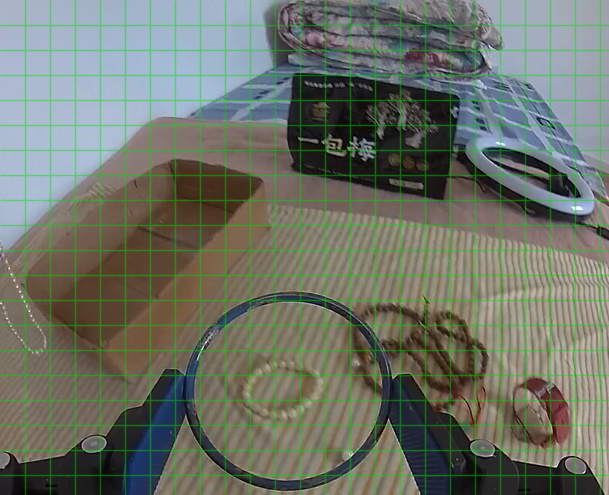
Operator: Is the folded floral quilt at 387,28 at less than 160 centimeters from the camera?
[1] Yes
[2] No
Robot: [1]
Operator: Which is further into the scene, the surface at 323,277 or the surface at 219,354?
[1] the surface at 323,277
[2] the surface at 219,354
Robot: [1]
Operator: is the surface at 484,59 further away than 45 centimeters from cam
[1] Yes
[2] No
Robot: [1]
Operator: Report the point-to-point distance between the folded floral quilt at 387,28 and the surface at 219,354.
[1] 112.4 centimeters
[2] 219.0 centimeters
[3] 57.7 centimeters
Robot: [1]
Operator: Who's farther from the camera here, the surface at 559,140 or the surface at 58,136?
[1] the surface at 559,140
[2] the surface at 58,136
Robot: [1]
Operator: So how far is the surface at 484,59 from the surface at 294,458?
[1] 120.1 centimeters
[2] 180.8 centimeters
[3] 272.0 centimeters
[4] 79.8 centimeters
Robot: [1]
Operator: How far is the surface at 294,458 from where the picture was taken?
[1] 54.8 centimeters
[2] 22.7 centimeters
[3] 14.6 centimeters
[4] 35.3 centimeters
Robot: [2]
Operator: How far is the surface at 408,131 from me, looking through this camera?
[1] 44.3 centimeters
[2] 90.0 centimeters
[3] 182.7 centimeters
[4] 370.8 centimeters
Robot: [1]
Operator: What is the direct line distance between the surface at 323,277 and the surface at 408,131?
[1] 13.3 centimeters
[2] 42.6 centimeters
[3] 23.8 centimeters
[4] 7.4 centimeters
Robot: [3]
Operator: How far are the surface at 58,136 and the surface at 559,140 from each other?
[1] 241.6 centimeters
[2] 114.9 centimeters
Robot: [2]
